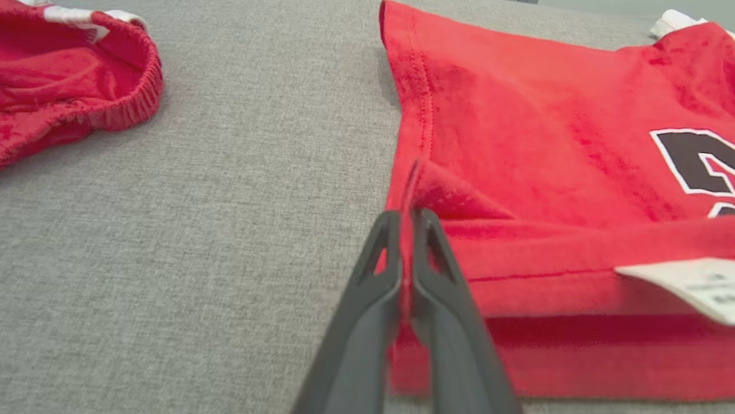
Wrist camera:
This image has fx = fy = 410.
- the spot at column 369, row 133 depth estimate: 20.0 centimetres.
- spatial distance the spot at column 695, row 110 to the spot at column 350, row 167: 20.6 centimetres.
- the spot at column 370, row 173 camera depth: 18.2 centimetres.
